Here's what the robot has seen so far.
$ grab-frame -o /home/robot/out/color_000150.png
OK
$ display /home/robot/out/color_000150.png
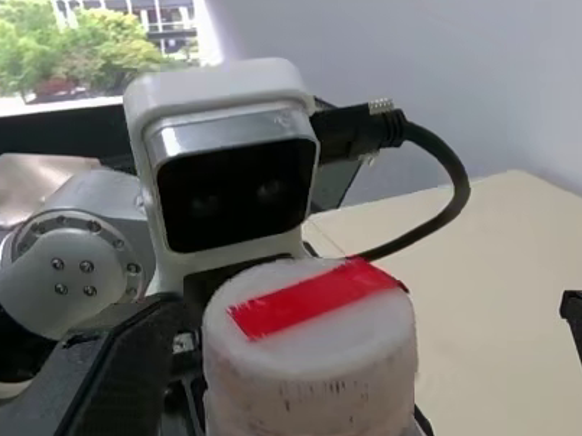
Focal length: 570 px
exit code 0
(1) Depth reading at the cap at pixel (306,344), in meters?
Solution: 0.09 meters.
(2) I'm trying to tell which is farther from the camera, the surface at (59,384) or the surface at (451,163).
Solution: The surface at (451,163) is further away.
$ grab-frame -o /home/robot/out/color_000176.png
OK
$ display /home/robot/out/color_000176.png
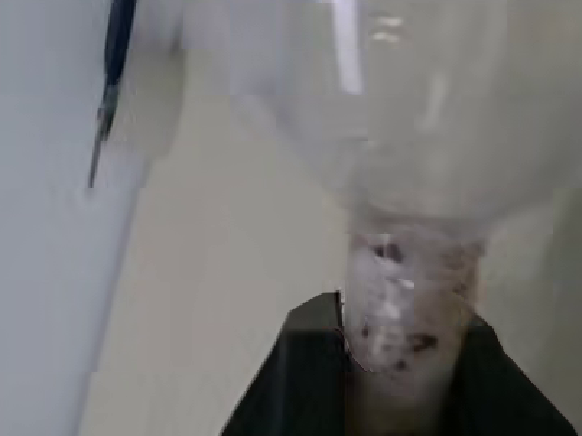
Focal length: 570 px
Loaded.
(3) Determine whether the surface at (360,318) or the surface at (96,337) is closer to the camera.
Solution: The surface at (360,318), I think.
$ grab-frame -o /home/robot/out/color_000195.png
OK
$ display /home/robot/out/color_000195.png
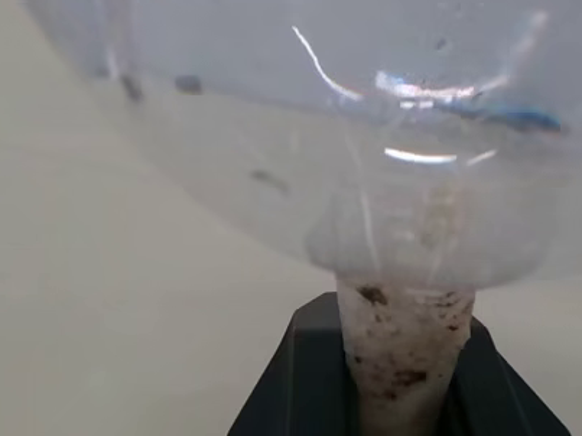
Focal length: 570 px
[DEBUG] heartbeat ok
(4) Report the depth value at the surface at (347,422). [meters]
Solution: About 0.06 meters.
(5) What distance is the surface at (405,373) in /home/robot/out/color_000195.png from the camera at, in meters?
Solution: Around 0.06 meters.
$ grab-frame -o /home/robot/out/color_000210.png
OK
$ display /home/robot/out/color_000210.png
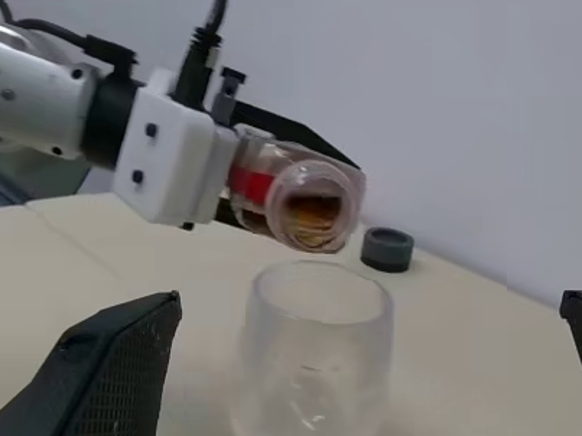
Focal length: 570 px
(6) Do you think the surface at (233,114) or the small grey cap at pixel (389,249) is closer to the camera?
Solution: It looks like the surface at (233,114) is nearer.
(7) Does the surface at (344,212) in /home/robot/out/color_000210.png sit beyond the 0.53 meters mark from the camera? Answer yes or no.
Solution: No.
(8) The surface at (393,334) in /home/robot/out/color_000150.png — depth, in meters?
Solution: I'd estimate 0.09 meters.
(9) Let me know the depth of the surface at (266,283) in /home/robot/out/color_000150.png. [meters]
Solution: Looks like 0.10 meters.
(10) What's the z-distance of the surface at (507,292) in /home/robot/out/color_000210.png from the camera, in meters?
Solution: It's roughly 0.67 meters from the lens.
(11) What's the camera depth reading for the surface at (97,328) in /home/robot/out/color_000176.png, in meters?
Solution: Somewhere near 0.57 meters.
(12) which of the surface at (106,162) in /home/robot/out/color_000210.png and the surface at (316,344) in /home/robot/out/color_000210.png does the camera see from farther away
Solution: That would be the surface at (106,162) in /home/robot/out/color_000210.png.
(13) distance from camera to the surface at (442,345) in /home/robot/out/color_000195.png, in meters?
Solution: 0.06 meters or so.
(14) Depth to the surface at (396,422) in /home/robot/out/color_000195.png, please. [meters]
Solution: Looks like 0.07 meters.
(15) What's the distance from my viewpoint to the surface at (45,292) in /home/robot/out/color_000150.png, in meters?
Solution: That's 0.24 meters.
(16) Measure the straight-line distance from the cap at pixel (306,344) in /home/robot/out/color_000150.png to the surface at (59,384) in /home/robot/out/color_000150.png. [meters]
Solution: Somewhere around 0.04 meters.
